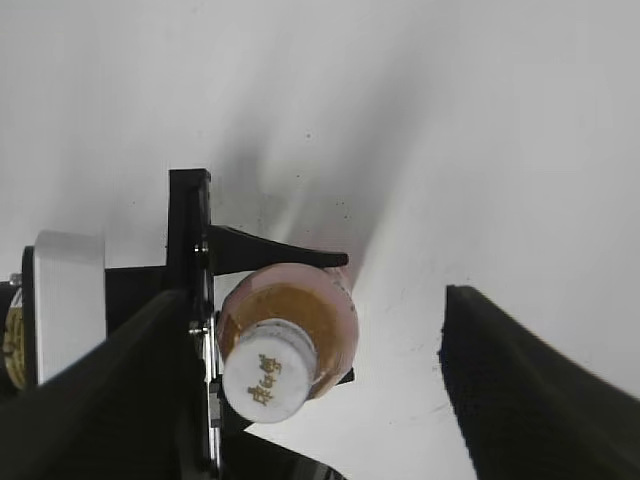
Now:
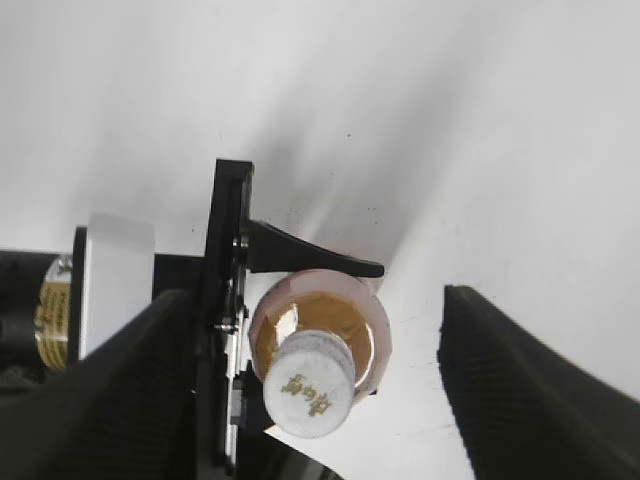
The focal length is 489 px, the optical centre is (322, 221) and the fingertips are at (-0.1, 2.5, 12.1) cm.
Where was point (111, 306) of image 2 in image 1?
[65, 323]
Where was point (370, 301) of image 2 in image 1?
[332, 288]
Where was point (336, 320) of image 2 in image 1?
[295, 309]
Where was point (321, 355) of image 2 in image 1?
[276, 341]
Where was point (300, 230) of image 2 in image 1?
[271, 233]
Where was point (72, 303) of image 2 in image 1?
[25, 325]
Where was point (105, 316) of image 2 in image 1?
[60, 336]
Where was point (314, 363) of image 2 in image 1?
[270, 349]
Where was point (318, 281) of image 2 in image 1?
[278, 274]
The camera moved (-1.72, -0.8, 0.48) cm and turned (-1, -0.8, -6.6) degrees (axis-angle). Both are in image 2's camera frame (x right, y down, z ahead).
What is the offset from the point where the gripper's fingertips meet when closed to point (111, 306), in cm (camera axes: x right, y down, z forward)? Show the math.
Match in image 1: (65, 323)
Lens distortion: small
Without the rotation = (65, 323) rotated by (1, 0.8, 6.6) degrees = (65, 284)
Disparity in x = 65 − 111 = -46 px
Pixels from centre = 65 − 322 = -257 px
Depth = (focal length × move right − pixels from centre × move ahead) ÷ disparity = (489 × (-1.72) − (-257) × 0.48) ÷ (-46) = (-841.08 − (-123.36)) ÷ (-46) = -717.72 ÷ (-46) = 15.6 cm
Right of the camera = (x − centre x) × depth ÷ focal length = (111 − 322) × 15.6 ÷ 489 = -6.7 cm
Down from the camera = (y − centre y) × depth ÷ focal length = (306 − 221) × 15.6 ÷ 489 = 2.7 cm
Offset = (right, down, depth) − fingertips = (-6.7, 2.7, 15.6) − (-0.1, 2.5, 12.1) = (-6.6, 0.2, 3.5) cm
Would closing now pinch that exact spot? no
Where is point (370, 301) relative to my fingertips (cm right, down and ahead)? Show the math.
Match in image 1: (332, 288)
Lens distortion: small
Without the rotation = (332, 288) rotated by (1, 0.8, 6.6) degrees = (332, 280)
Disparity in x = 332 − 370 = -38 px
Pixels from centre = 332 − 322 = 10 px
Depth = (focal length × move right − pixels from centre × move ahead) ÷ disparity = (489 × (-1.72) − 10 × 0.48) ÷ (-38) = (-841.08 − 4.8) ÷ (-38) = -845.88 ÷ (-38) = 22.3 cm
Right of the camera = (x − centre x) × depth ÷ focal length = (370 − 322) × 22.3 ÷ 489 = 2.2 cm
Down from the camera = (y − centre y) × depth ÷ focal length = (301 − 221) × 22.3 ÷ 489 = 3.6 cm
Offset = (right, down, depth) − fingertips = (2.2, 3.6, 22.3) − (-0.1, 2.5, 12.1) = (2.3, 1.1, 10.2) cm
Would closing now pinch that exact spot? no
